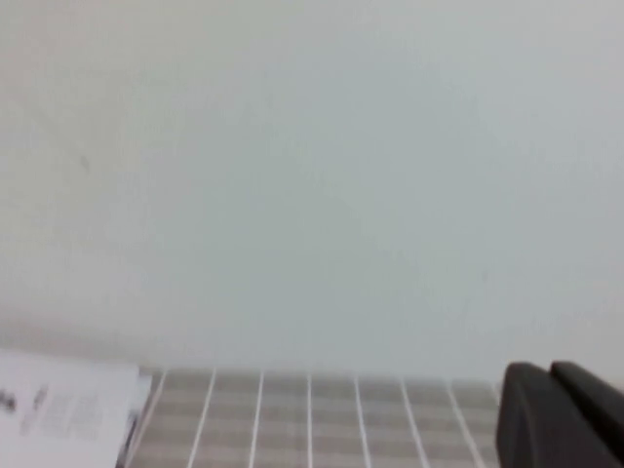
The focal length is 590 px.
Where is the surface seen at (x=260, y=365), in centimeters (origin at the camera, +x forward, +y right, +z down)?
(57.4, -4.8, 11.4)

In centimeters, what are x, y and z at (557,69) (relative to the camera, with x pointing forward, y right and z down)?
(48.0, 19.8, -14.3)

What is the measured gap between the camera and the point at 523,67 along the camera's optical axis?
480 mm

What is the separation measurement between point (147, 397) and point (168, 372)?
1.53 inches

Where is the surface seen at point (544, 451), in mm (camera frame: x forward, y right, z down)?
(82, 32, 28)

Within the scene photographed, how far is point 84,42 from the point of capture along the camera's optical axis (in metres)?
0.48

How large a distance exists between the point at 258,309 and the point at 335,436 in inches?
6.26

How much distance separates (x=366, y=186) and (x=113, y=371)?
0.27 m

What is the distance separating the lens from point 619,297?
1.878 feet

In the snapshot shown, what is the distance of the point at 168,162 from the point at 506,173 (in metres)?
0.30

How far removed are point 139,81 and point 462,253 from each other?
32.6 cm

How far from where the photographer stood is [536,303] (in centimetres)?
57.6

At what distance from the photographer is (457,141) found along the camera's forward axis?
1.679ft

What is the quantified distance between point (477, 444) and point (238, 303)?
0.825 ft

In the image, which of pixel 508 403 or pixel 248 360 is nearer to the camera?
pixel 508 403

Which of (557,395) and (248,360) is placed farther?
(248,360)

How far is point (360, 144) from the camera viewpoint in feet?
1.70

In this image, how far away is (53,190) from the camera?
1.771 feet

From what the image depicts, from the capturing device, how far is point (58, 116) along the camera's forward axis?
1.679 ft

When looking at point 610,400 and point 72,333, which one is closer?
point 610,400

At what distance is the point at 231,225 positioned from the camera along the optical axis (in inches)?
21.74
